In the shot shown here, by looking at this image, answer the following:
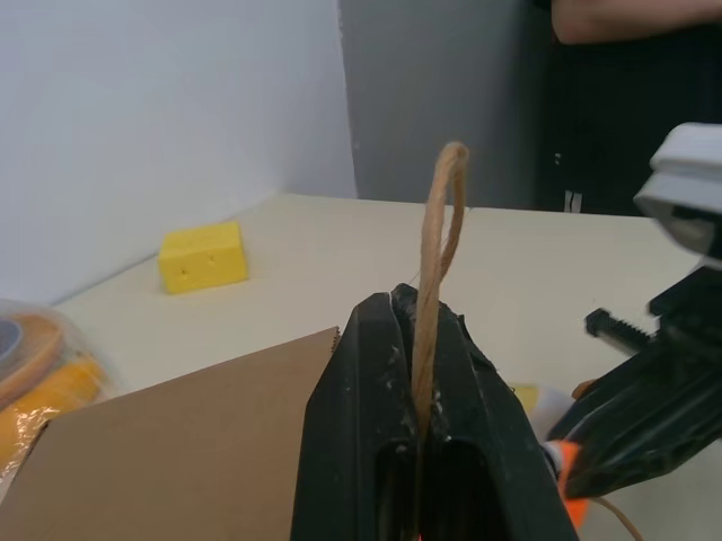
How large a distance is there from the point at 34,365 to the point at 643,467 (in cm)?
40.6

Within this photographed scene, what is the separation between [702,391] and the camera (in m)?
0.142

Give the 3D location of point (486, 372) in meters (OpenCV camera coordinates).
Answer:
(0.019, 0.015, 0.066)

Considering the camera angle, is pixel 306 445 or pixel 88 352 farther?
pixel 88 352

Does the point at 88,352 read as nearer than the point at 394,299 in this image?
No

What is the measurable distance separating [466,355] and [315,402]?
23 millimetres

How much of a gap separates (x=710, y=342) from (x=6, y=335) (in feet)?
1.552

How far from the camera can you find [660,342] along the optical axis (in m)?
0.164

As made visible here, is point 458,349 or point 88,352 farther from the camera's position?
point 88,352

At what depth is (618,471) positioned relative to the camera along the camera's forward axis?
0.439 feet

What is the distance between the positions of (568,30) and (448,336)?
991 mm

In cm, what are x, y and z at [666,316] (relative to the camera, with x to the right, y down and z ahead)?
(11.3, 1.6, 16.3)

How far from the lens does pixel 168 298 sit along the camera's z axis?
542 mm

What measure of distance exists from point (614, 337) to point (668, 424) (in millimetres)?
85

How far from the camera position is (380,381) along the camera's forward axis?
2.44 inches

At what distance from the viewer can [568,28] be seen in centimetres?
84.3

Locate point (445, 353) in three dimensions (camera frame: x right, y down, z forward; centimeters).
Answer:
(1.3, 1.2, 6.6)

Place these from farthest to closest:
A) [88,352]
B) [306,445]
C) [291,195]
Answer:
[291,195]
[88,352]
[306,445]

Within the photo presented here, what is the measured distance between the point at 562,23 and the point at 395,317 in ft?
3.258

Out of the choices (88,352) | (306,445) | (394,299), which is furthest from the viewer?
(88,352)

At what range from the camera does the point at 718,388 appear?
0.141 meters

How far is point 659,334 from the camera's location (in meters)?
0.165

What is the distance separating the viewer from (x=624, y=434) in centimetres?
13.8
